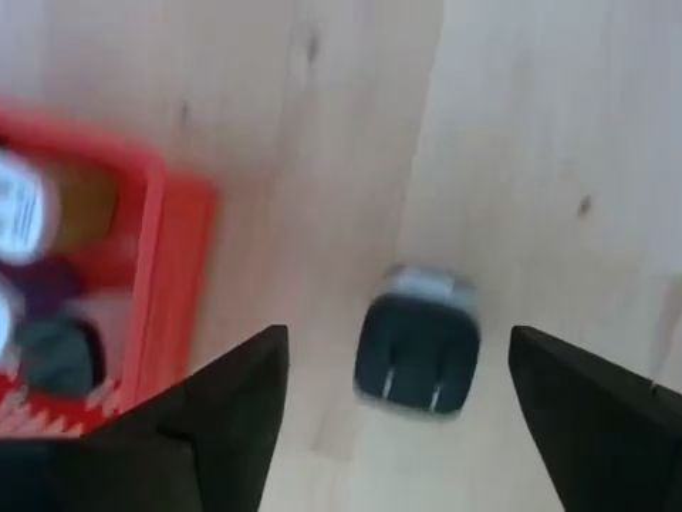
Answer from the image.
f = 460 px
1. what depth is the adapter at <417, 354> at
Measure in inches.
5
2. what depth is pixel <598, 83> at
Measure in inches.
5
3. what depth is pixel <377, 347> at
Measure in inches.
5
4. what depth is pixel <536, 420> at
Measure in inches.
4
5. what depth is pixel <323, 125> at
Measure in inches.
6
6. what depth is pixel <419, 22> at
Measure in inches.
5
